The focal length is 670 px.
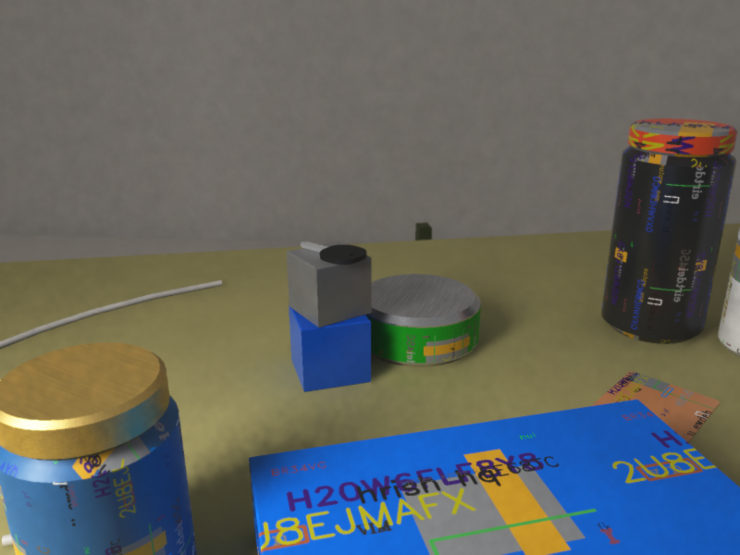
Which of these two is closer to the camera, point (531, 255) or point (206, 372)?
point (206, 372)

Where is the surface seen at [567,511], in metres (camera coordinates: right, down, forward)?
(0.074, 0.088, 0.254)

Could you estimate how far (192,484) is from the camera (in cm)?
32.9

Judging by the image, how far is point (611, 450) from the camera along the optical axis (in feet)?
0.950

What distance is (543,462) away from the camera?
282 mm

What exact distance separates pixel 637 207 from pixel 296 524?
1.020 ft

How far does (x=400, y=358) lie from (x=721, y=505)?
21.3 cm

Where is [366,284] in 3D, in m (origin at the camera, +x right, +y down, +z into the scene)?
(-0.002, 0.004, 0.404)

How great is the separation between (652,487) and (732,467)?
0.102m

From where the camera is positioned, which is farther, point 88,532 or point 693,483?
point 693,483

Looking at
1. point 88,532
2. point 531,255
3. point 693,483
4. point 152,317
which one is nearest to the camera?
point 88,532

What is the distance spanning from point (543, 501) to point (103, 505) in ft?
0.522

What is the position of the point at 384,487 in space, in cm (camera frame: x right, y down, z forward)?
(0.6, 8.3, 26.7)

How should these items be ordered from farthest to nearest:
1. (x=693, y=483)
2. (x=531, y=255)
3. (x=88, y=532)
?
(x=531, y=255) → (x=693, y=483) → (x=88, y=532)

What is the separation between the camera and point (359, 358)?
0.410 metres

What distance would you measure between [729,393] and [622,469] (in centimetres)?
17.0

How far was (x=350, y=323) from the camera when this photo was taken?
401mm

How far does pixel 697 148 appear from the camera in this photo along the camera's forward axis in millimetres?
414

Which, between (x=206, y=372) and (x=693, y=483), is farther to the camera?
(x=206, y=372)

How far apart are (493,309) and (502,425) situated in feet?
0.726

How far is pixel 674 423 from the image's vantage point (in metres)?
0.375

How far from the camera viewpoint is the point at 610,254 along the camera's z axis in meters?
0.475

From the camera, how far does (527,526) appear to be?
247 millimetres
